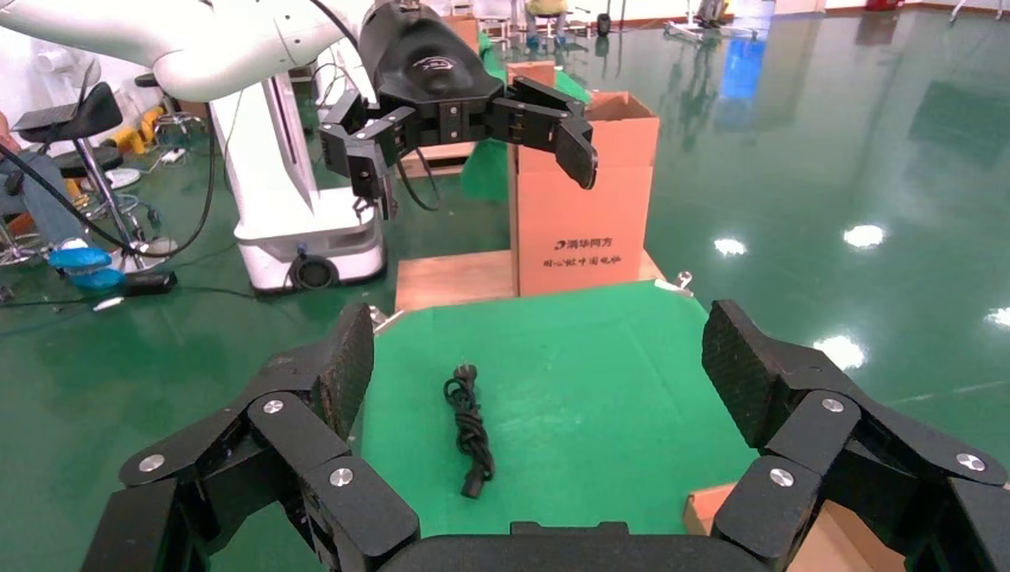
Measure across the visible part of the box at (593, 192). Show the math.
Actual span ≈ 40.5 cm
Edges: (512, 196), (649, 190)
Apparent span = sqrt((649 - 512)^2 + (196 - 190)^2) = 137 px
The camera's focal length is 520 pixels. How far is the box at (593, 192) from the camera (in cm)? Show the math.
Distance = focal length * actual span / apparent span = 520 * 40.5 / 137 = 153.7 cm
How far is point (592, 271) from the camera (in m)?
1.70
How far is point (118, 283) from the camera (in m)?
2.39
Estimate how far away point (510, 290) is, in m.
2.18
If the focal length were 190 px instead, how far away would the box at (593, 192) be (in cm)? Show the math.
Distance = focal length * actual span / apparent span = 190 * 40.5 / 137 = 56.2 cm
